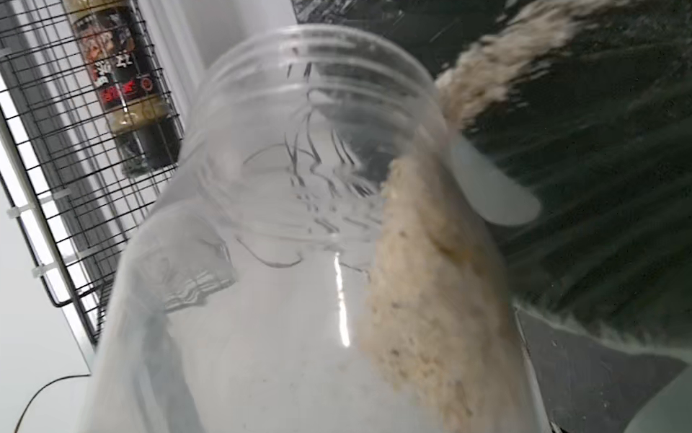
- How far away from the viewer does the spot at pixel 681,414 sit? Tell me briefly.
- The camera sees the spot at pixel 681,414 at a depth of 26.0 centimeters.
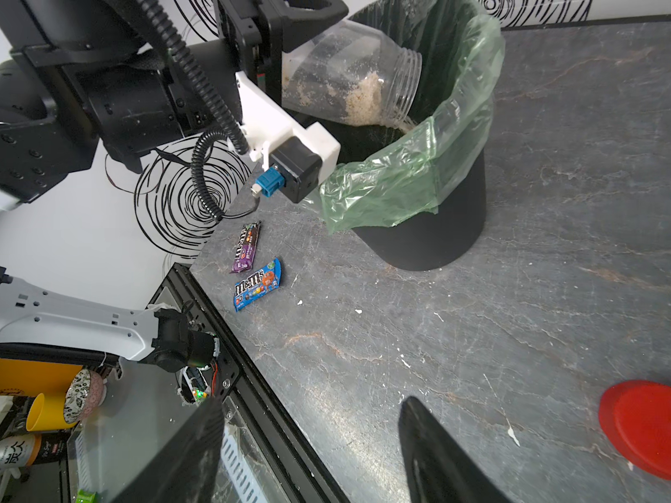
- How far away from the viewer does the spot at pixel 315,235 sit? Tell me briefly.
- The camera sees the spot at pixel 315,235 at a depth of 54.6 centimeters.
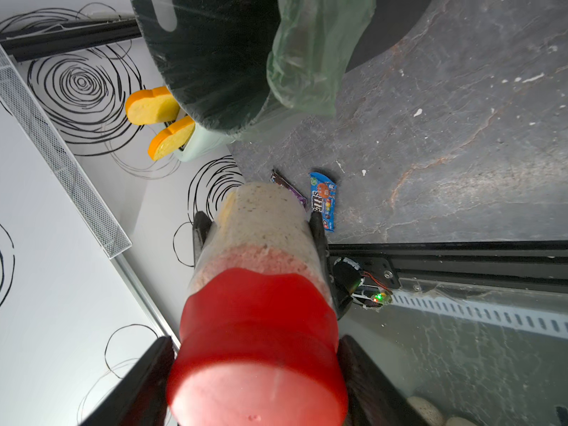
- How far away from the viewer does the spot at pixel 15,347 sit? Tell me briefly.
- The camera sees the spot at pixel 15,347 at a depth of 42.7 centimeters.
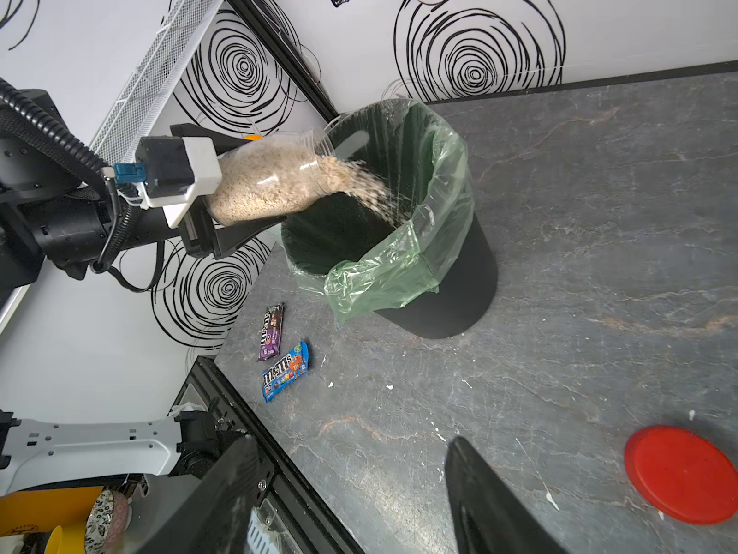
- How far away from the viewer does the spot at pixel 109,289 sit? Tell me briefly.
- The camera sees the spot at pixel 109,289 at a depth of 62.1 centimeters.
